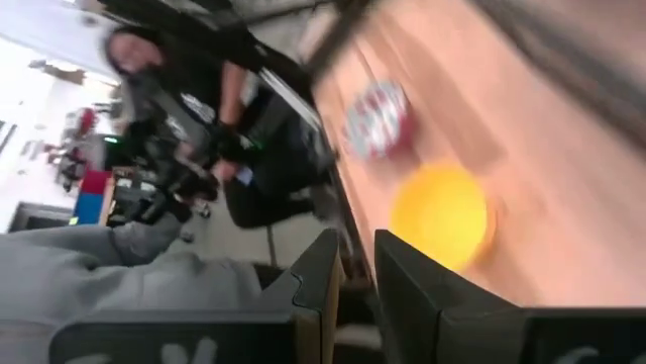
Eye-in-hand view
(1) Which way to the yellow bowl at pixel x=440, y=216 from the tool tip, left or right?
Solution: Right.
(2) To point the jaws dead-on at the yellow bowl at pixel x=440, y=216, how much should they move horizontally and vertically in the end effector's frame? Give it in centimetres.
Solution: Move 11.6 cm right and 10.3 cm down.
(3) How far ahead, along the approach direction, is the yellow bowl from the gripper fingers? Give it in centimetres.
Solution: Still 22.5 cm.
